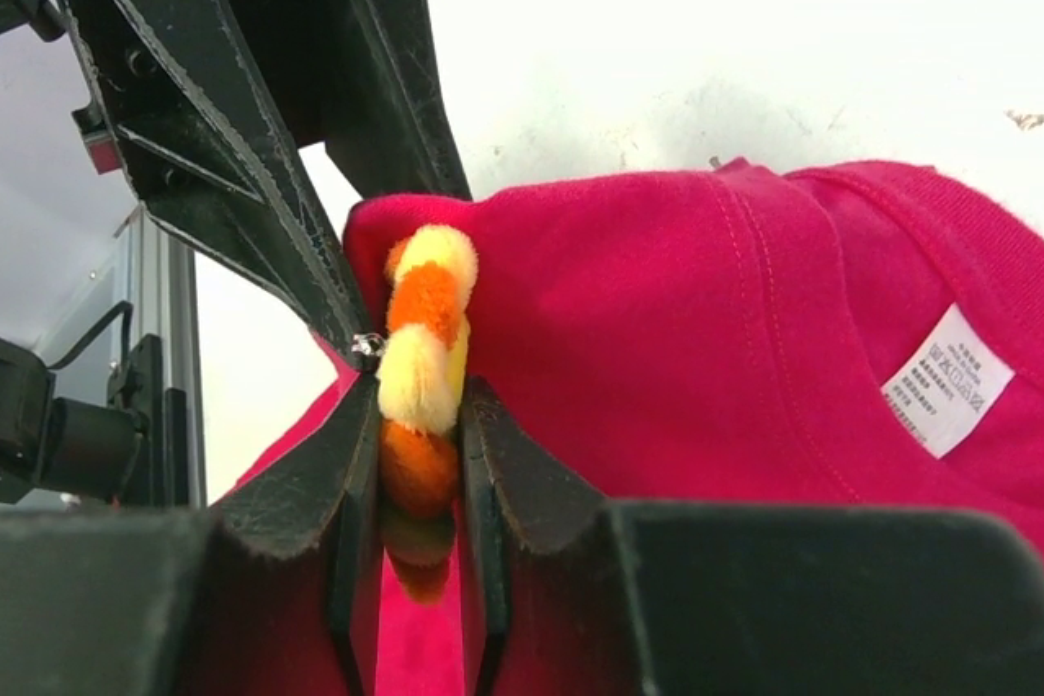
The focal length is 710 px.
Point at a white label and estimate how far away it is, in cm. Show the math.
Location: (948, 384)
Edges: (917, 352), (981, 417)
Size in the image = √((981 − 917)² + (417 − 352)²) = 91 px
Actual size ≈ 2.2 cm
Distance from the camera = focal length × actual size / size in the image = 710 × 2.2 / 91 = 17.2 cm
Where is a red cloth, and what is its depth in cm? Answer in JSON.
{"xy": [722, 299], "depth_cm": 16.0}
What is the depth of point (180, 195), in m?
0.174
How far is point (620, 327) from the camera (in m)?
0.157
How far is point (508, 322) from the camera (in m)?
0.153
